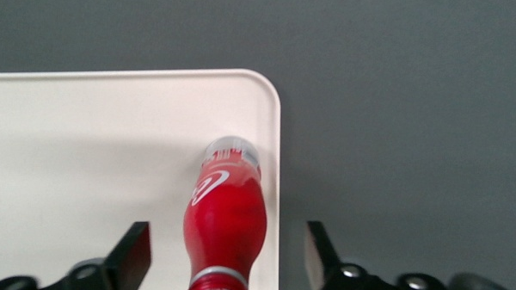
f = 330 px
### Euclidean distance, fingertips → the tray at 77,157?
21cm

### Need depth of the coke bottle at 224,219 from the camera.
18cm

